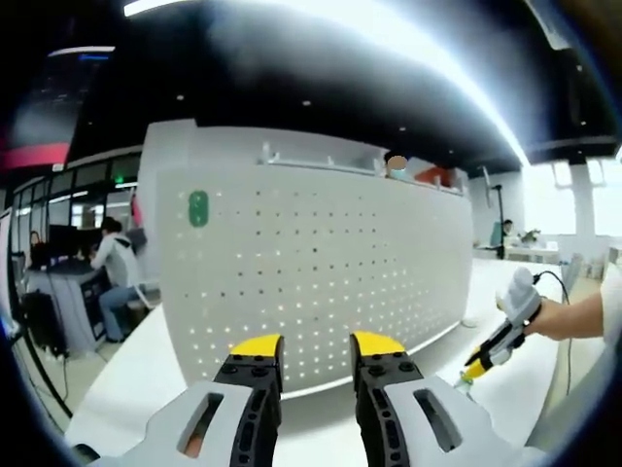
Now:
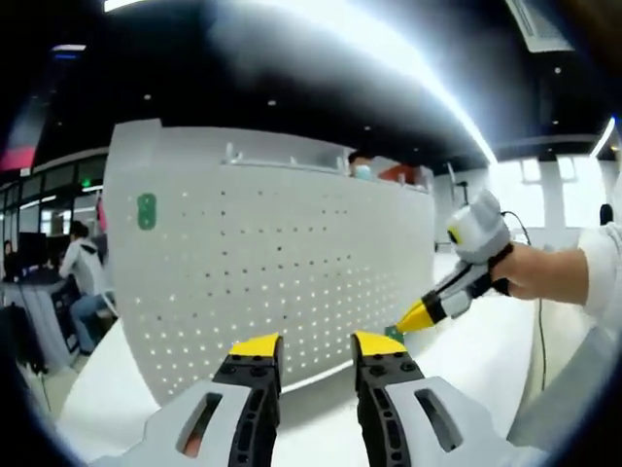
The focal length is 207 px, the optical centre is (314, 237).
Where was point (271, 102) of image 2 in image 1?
[306, 103]
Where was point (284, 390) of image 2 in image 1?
[308, 391]
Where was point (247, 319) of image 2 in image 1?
[278, 319]
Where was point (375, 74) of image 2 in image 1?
[407, 74]
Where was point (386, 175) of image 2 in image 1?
[422, 177]
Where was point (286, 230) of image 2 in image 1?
[322, 231]
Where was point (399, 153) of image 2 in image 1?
[434, 155]
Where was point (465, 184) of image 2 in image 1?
[499, 187]
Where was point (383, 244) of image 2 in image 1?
[418, 249]
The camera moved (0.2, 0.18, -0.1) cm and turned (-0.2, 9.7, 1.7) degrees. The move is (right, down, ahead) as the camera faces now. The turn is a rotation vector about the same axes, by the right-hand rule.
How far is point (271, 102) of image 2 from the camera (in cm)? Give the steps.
Match in image 1: (306, 103)
Lens distortion: too large to triangulate
Estimated depth ≈ 212.9 cm
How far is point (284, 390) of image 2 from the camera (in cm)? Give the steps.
Match in image 1: (308, 391)
Lens distortion: too large to triangulate
Estimated depth ≈ 28.7 cm
